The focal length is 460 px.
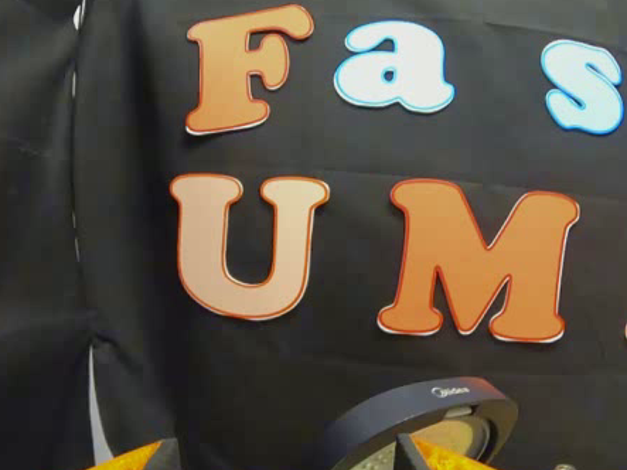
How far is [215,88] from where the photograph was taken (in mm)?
842

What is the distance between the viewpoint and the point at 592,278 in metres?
0.722

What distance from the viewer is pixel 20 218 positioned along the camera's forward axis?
0.710 metres

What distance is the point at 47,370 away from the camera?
0.732m

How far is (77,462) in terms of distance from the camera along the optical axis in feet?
2.584

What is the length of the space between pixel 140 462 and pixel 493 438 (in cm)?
36.8

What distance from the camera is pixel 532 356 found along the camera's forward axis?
2.406 feet

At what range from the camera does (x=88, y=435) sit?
0.851 m

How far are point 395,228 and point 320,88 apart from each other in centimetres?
32.8

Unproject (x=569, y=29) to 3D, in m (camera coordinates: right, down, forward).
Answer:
(0.544, -0.492, 0.746)

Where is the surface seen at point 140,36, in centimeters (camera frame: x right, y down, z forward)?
(-37.9, -51.7, 87.8)

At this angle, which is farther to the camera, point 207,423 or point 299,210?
point 207,423

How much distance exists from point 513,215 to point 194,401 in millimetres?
769

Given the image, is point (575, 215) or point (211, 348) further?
point (211, 348)

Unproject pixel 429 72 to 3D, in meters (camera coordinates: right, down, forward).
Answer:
(0.222, -0.347, 0.786)

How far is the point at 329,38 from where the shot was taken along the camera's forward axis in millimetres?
817

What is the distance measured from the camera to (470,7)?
778mm

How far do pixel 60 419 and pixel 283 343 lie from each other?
1.671 ft

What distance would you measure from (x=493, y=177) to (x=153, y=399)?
87.4cm

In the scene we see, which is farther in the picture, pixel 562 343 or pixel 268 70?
pixel 268 70

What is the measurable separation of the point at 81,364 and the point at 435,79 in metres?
0.980
